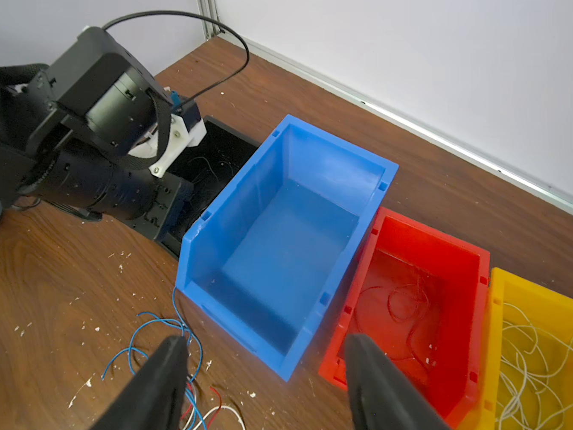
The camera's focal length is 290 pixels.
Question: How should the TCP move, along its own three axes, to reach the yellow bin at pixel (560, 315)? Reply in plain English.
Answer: It's 310 mm to the right, 150 mm down and 146 mm forward in the gripper's frame.

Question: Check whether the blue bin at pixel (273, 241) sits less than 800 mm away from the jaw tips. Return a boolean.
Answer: true

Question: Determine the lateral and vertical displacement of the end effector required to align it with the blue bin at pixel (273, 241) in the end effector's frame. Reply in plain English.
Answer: The in-plane displacement from the gripper axis to the blue bin at pixel (273, 241) amounts to 27 mm to the right and 163 mm down.

